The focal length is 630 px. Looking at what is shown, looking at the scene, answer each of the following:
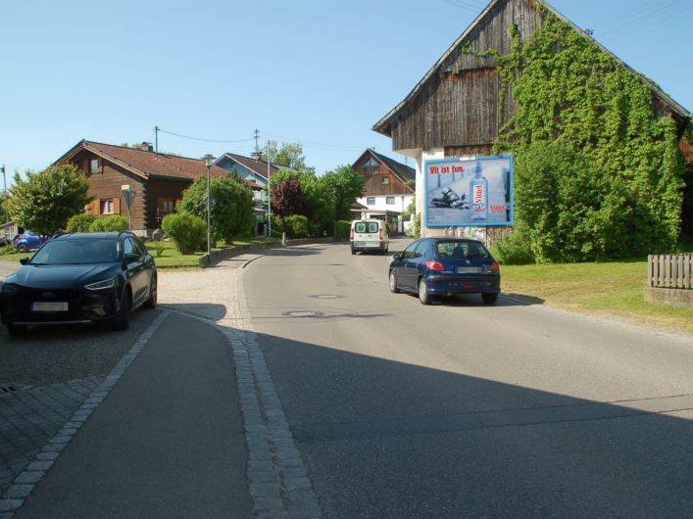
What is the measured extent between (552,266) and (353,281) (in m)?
7.09

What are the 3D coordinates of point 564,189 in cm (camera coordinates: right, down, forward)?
(755, -243, 2201)

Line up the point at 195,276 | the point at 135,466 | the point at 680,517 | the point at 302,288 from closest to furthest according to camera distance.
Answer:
1. the point at 680,517
2. the point at 135,466
3. the point at 302,288
4. the point at 195,276

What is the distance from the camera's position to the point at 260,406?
5.85 meters

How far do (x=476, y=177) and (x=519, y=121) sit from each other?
297 centimetres

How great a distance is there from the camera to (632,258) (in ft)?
78.0

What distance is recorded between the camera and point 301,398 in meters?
6.15

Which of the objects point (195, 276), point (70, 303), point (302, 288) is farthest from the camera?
point (195, 276)

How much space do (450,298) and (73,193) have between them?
25.2m

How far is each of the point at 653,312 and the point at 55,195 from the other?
29.5 metres

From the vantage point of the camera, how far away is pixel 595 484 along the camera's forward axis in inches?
157

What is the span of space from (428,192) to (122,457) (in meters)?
23.9

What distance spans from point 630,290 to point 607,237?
290 inches

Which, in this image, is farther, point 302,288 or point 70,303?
point 302,288

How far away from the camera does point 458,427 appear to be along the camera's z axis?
517 centimetres

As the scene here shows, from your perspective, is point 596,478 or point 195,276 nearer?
point 596,478

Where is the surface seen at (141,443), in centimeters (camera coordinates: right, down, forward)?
(-156, 140, 481)

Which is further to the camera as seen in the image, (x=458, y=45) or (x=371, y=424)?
(x=458, y=45)

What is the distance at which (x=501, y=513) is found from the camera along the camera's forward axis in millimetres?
3570

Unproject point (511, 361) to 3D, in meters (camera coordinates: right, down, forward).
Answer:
(2.03, 1.26, 7.83)

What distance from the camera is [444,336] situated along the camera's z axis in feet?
32.0

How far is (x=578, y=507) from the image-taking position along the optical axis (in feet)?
12.0

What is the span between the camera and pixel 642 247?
24123 millimetres
